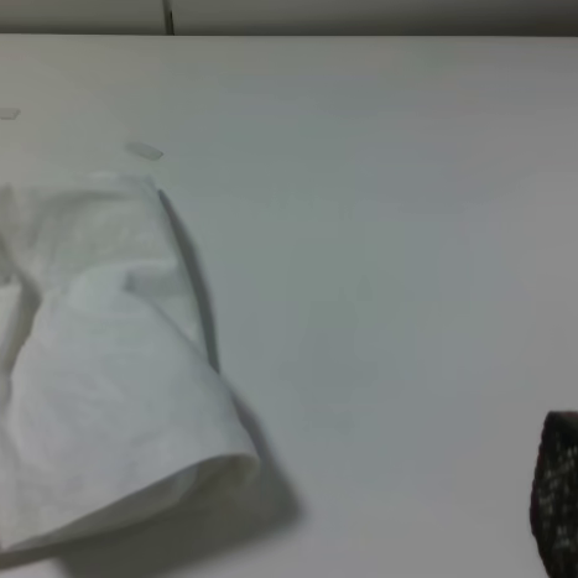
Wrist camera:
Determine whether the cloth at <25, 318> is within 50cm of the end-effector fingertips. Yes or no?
Yes.
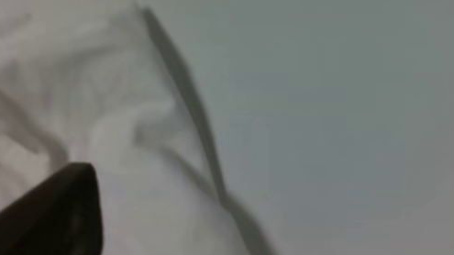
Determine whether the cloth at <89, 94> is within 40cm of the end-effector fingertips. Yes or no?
Yes.
